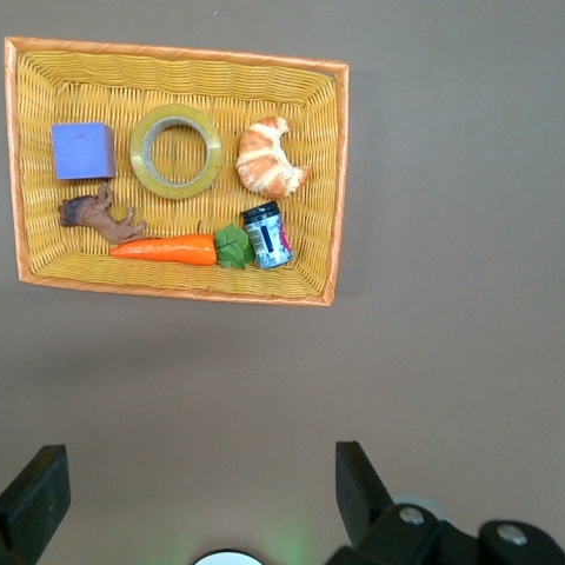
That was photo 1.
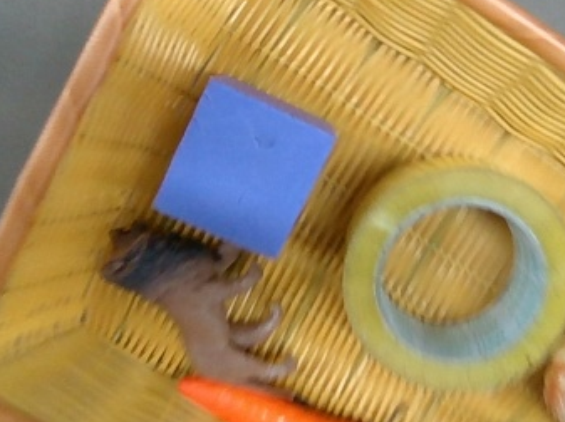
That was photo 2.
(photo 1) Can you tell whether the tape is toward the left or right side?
left

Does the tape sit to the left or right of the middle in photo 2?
right

